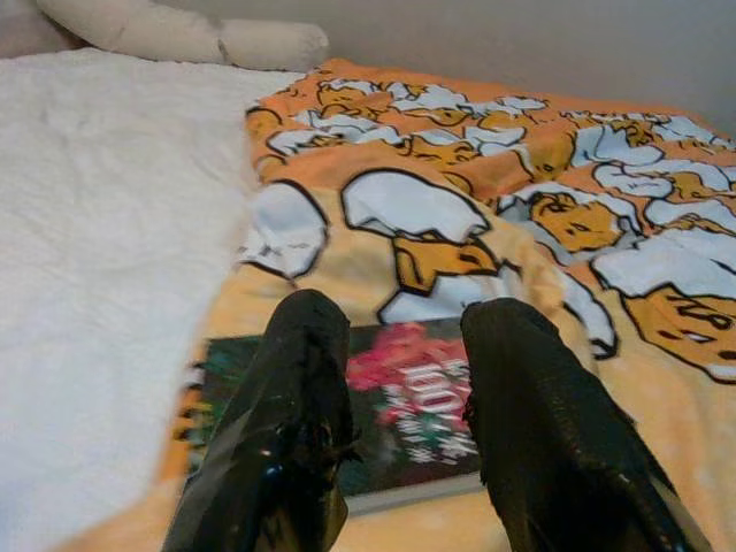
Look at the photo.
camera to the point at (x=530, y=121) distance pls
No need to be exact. about 88cm
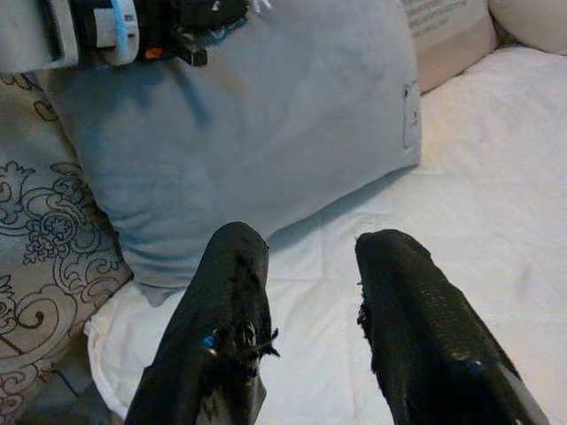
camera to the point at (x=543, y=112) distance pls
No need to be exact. about 64cm
